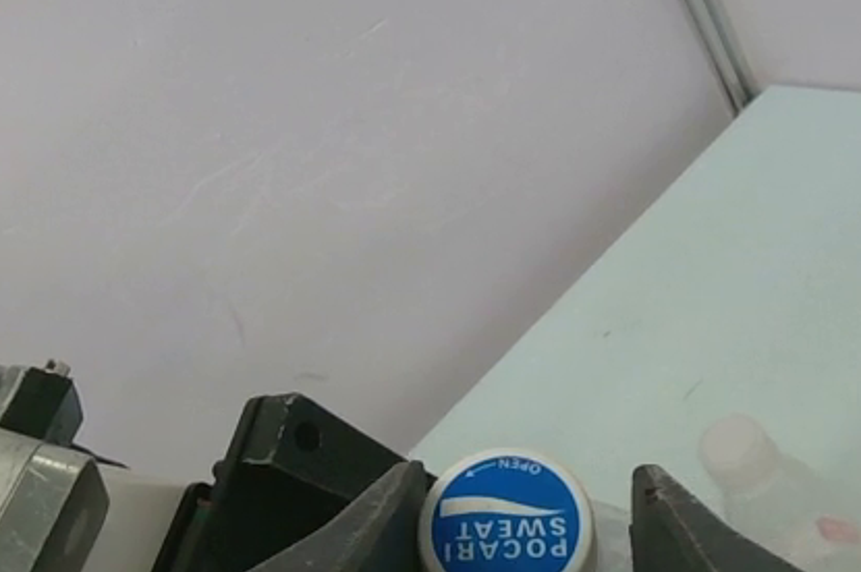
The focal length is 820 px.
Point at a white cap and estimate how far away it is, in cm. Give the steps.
Location: (739, 454)
Endpoints: (715, 423), (760, 483)
Apparent size = sqrt((760 - 715)^2 + (483 - 423)^2) = 75 px
Actual size: about 3.3 cm
Distance from the camera = focal length * actual size / apparent size = 820 * 3.3 / 75 = 36.1 cm
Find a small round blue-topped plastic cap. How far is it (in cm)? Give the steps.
Location: (509, 556)
Endpoints: (422, 550), (594, 550)
Apparent size = 594 - 422 = 172 px
Actual size: about 2.8 cm
Distance from the camera = focal length * actual size / apparent size = 820 * 2.8 / 172 = 13.3 cm
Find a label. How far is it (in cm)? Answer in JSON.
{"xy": [509, 515], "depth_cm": 13.0}
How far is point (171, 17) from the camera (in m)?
0.67
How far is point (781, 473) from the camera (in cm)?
37.1
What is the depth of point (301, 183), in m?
0.78
